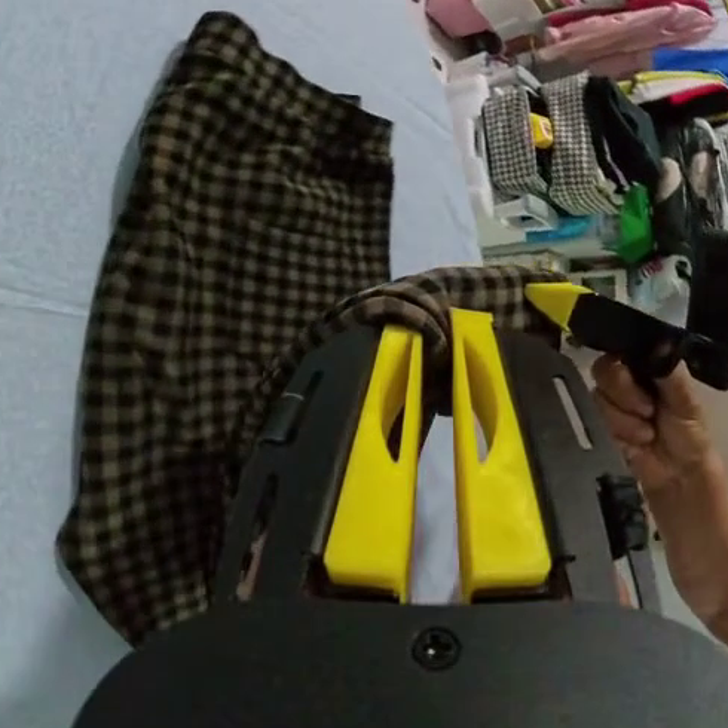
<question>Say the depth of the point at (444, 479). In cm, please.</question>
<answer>roughly 59.0 cm</answer>
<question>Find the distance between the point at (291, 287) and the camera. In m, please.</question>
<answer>roughly 0.368 m</answer>
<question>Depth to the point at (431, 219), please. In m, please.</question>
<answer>roughly 0.540 m</answer>
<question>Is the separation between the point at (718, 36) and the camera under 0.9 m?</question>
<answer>no</answer>
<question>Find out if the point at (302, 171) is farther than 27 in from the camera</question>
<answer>no</answer>
